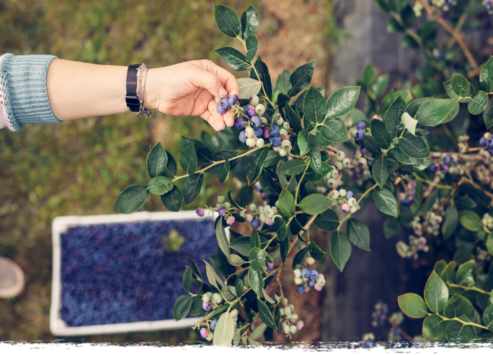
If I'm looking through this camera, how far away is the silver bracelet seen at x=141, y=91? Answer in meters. It's about 0.509 meters away.
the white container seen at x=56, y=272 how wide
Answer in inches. Just about 15.1 inches.
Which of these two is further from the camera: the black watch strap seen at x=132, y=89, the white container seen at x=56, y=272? It would be the white container.
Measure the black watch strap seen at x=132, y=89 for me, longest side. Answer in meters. Around 0.066 meters long.
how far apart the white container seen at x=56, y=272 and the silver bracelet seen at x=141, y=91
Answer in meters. It comes to 0.474 meters.
